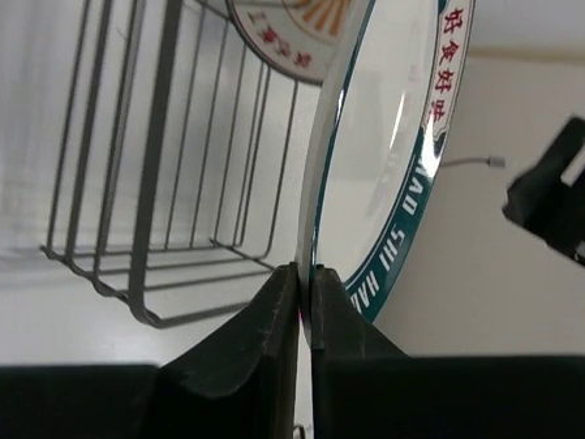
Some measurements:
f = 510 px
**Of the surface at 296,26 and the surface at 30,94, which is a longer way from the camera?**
surface at 296,26

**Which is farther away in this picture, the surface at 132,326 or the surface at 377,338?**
surface at 132,326

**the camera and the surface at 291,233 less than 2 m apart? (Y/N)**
Y

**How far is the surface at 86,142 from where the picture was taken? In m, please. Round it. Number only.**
0.34

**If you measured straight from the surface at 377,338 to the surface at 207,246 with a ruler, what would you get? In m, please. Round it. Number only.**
0.40

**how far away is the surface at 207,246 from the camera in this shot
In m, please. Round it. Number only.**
0.48

